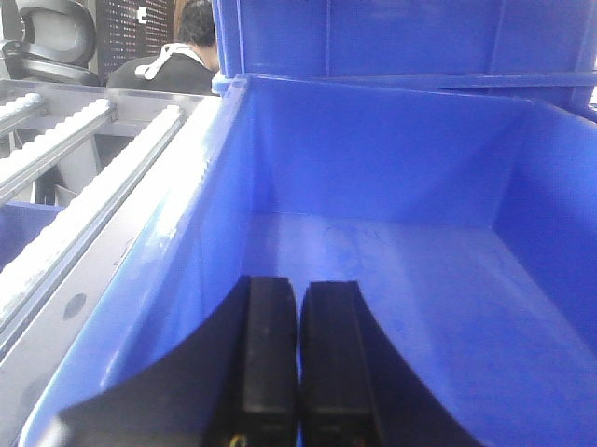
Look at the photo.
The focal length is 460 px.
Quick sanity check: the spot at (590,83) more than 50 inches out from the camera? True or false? false
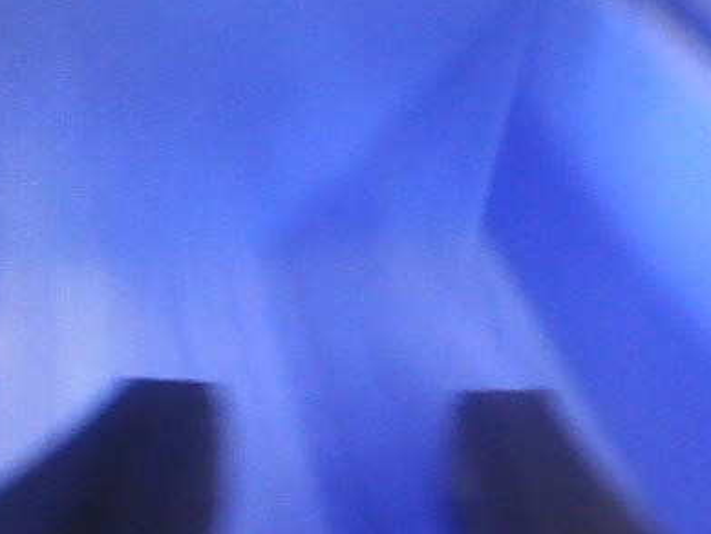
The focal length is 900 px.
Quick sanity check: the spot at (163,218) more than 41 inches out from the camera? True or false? false
